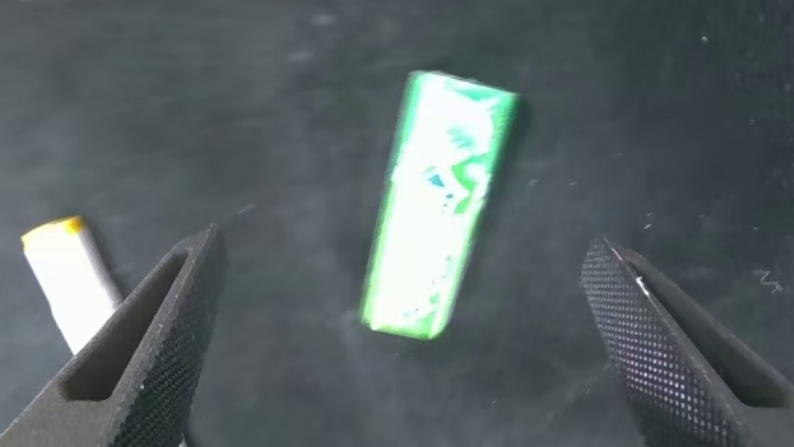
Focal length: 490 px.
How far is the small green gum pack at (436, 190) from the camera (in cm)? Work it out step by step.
Physical span ≈ 8.0 cm
Endpoints: (398, 333), (467, 80)
Span in the image = √((467 - 398)² + (333 - 80)²) = 262 px
Depth = focal length · physical span / span in the image = 490 · 8.0 / 262 = 15.0 cm
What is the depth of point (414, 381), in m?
0.192
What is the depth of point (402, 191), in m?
0.145
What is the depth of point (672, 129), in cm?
14.7
